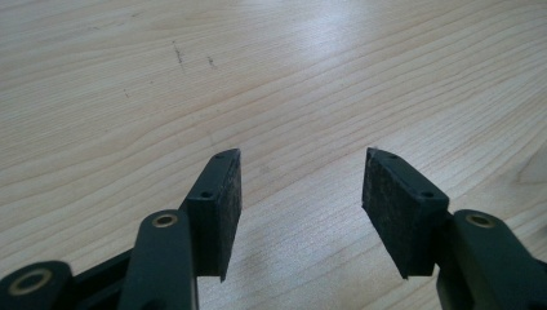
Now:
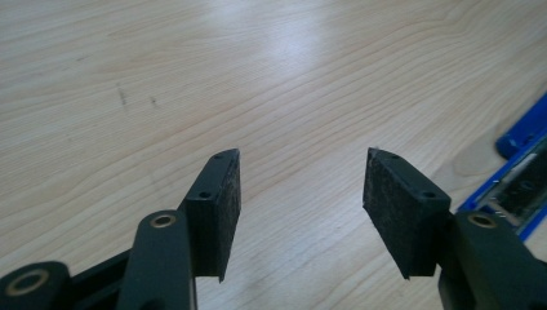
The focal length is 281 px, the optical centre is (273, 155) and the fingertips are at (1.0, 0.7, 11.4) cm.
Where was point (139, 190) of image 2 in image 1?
[199, 151]
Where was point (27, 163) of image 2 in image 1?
[87, 115]
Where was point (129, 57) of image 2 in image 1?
[184, 15]
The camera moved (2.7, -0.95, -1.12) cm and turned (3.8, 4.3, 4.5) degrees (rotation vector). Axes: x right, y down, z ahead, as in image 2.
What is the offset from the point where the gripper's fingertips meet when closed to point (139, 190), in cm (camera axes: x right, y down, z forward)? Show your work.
In image 1: (199, 151)
Lens distortion: small
Corrected for the turn = (199, 151) rotated by (-3.8, -4.3, -4.5) degrees = (176, 177)
Disparity in x = 176 − 139 = 37 px
Pixels from centre = 176 − 273 = -97 px
Depth = (focal length × move right − pixels from centre × move ahead) ÷ disparity = (281 × 2.7 − (-97) × (-1.12)) ÷ 37 = (758.7 − 108.64) ÷ 37 = 650.06 ÷ 37 = 17.6 cm
Right of the camera = (x − centre x) × depth ÷ focal length = (139 − 273) × 17.6 ÷ 281 = -8.4 cm
Down from the camera = (y − centre y) × depth ÷ focal length = (190 − 155) × 17.6 ÷ 281 = 2.2 cm
From the fingertips = (right, down, depth) − fingertips = (-8.4, 2.2, 17.6) − (1.0, 0.7, 11.4) = (-9.4, 1.5, 6.2) cm
Between the fingers? no
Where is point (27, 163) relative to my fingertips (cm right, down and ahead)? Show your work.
In image 1: (87, 115)
Lens distortion: small
Corrected for the turn = (87, 115) rotated by (-3.8, -4.3, -4.5) degrees = (54, 148)
Disparity in x = 54 − 27 = 27 px
Pixels from centre = 54 − 273 = -219 px
Depth = (focal length × move right − pixels from centre × move ahead) ÷ disparity = (281 × 2.7 − (-219) × (-1.12)) ÷ 27 = (758.7 − 245.28) ÷ 27 = 513.42 ÷ 27 = 19.0 cm
Right of the camera ≈ -16.8 cm
Down from the camera ≈ 0.6 cm
From the fingertips = (right, down, depth) − fingertips = (-16.8, 0.6, 19.0) − (1.0, 0.7, 11.4) = (-17.8, -0.1, 7.6) cm
Between the fingers? no
